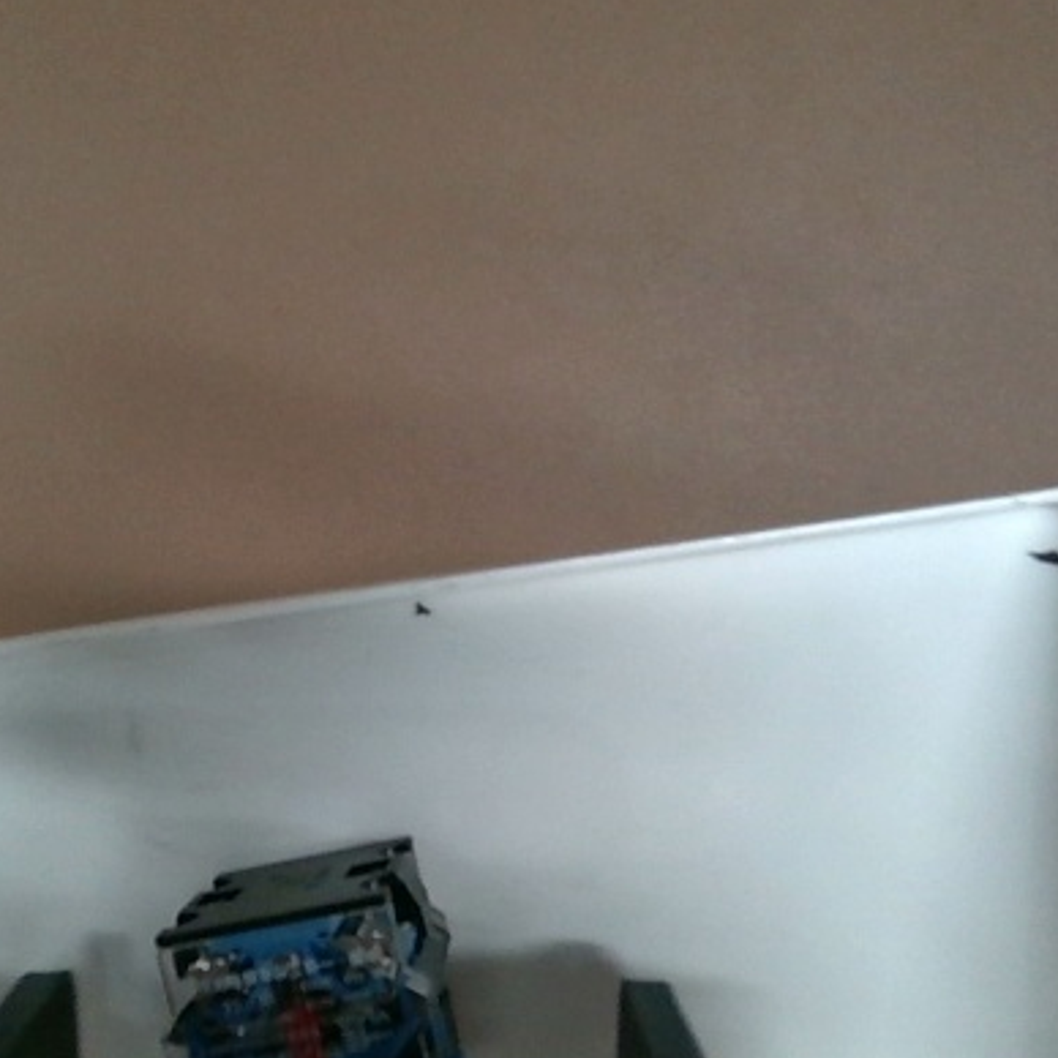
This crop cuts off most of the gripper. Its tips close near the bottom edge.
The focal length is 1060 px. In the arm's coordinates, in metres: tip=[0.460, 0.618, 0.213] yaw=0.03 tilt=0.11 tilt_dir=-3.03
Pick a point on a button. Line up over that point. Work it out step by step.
Button: pixel (309, 1018)
Where the gripper would land: (354, 1010)
Error right in the image ~ -0.004 m
Error up in the image ~ 0.007 m
Image right, in the arm's axes = (cos(yaw), sin(yaw)) = (cos(0.03), sin(0.03)) = (1.000, 0.030)
Image up, in the arm's axes = (-sin(yaw), cos(yaw)) = (-0.030, 1.000)
Move = error right * image right + error up * image up = -0.004 * (1.000, 0.030) + 0.007 * (-0.030, 1.000) = (-0.004, 0.007) m
Goal = tip + move = (0.460, 0.618) + (-0.004, 0.007) = (0.456, 0.625) m
Length of the move = sqrt((-0.004)**2 + 0.007**2) = 0.008 m
Lined up already (within 0.02 m)? 0.008 < 0.02, so yes
